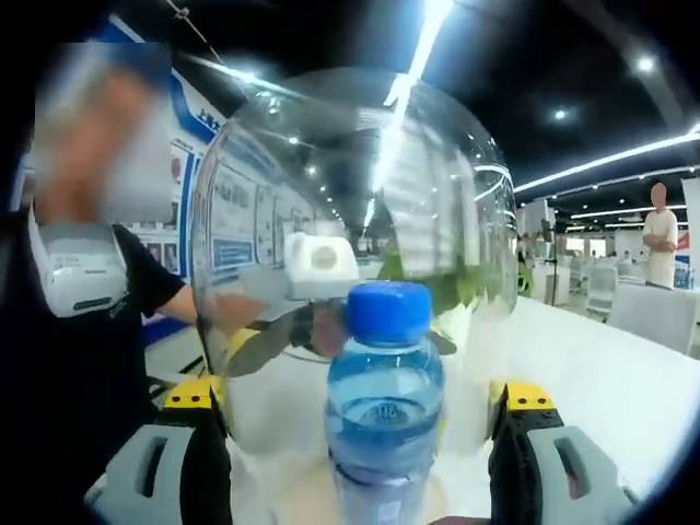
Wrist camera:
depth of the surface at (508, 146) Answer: roughly 260.0 centimeters
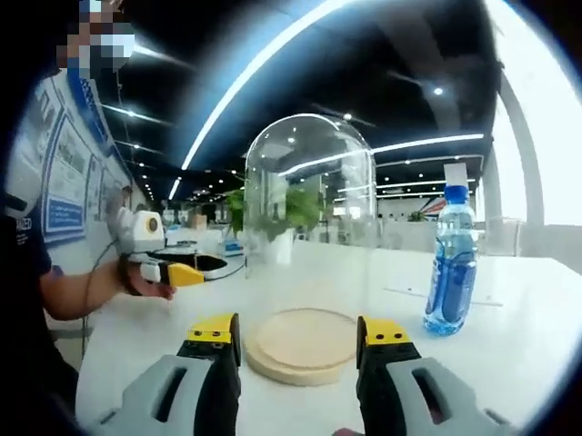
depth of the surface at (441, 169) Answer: roughly 402.9 centimeters
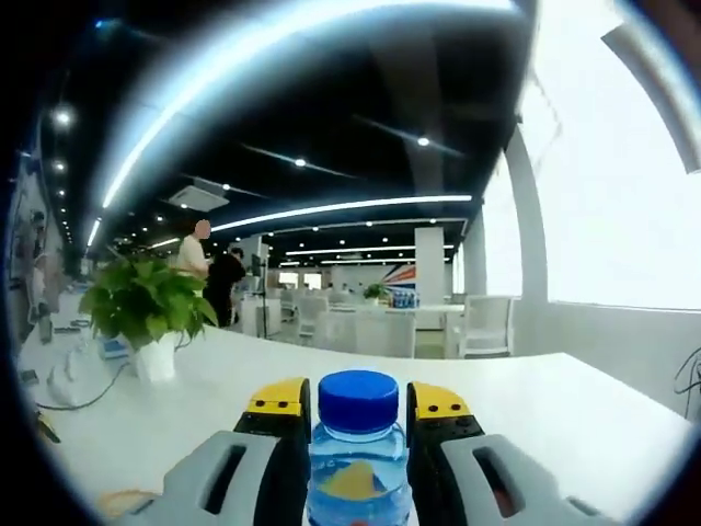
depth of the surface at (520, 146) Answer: roughly 173.1 centimeters
